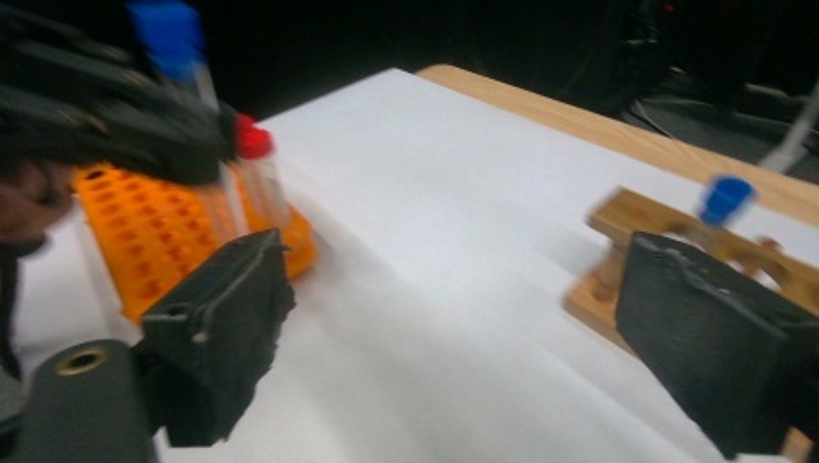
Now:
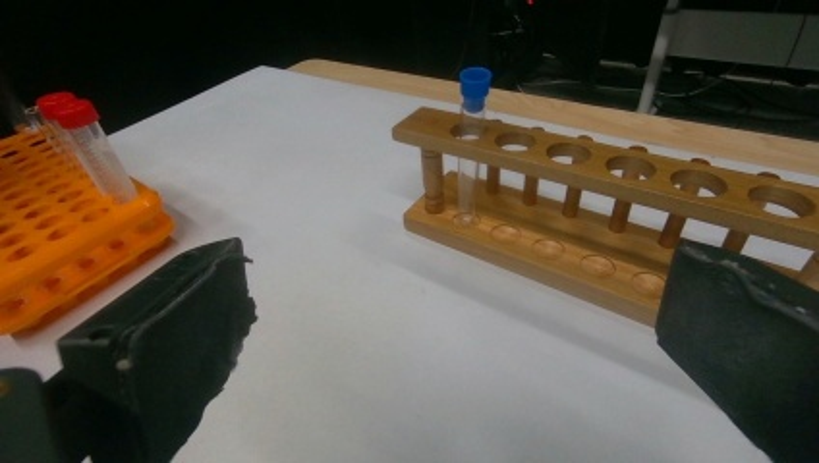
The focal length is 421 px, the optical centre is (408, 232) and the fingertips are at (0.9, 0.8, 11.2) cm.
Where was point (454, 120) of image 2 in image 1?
[669, 217]
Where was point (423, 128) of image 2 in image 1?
[627, 220]
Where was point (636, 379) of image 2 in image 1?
out of view
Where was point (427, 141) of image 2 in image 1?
[625, 236]
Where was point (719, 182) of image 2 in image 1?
out of view
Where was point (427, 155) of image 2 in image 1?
[620, 247]
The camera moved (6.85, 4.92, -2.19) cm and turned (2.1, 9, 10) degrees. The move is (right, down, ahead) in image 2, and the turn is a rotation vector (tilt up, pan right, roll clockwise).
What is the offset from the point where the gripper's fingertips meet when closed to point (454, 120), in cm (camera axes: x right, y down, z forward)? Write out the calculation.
Match in image 1: (669, 217)
Lens distortion: small
With the camera's turn undone = (669, 217) rotated by (-2.1, -9, -10) degrees = (580, 197)
Shift in x = 580 - 454 = 126 px
Pixels from centre = 580 - 408 = 172 px
Depth = (focal length * move right - pixels from centre * move ahead) / shift = (421 * 6.85 - 172 * (-2.19)) / 126 = (2883.85 - (-376.68)) / 126 = 3260.53 / 126 = 25.9 cm
Right of the camera = (x - centre x) * depth / focal length = (454 - 408) * 25.9 / 421 = 2.8 cm
Down from the camera = (y - centre y) * depth / focal length = (120 - 232) * 25.9 / 421 = -6.9 cm
From the fingertips = (right, down, depth) - fingertips = (2.8, -6.9, 25.9) - (0.9, 0.8, 11.2) = (1.9, -7.7, 14.7) cm
Is that point where the fingertips would close? no
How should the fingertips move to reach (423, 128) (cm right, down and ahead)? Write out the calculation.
Match in image 1: (627, 220)
Lens distortion: small
With the camera's turn undone = (627, 220) rotated by (-2.1, -9, -10) degrees = (545, 206)
Shift in x = 545 - 423 = 122 px
Pixels from centre = 545 - 408 = 137 px
Depth = (focal length * move right - pixels from centre * move ahead) / shift = (421 * 6.85 - 137 * (-2.19)) / 122 = (2883.85 - (-300.03)) / 122 = 3183.88 / 122 = 26.1 cm
Right of the camera = (x - centre x) * depth / focal length = (423 - 408) * 26.1 / 421 = 0.9 cm
Down from the camera = (y - centre y) * depth / focal length = (128 - 232) * 26.1 / 421 = -6.4 cm
From the fingertips = (right, down, depth) - fingertips = (0.9, -6.4, 26.1) - (0.9, 0.8, 11.2) = (0.0, -7.2, 14.9) cm
Is that point where the fingertips would close? no
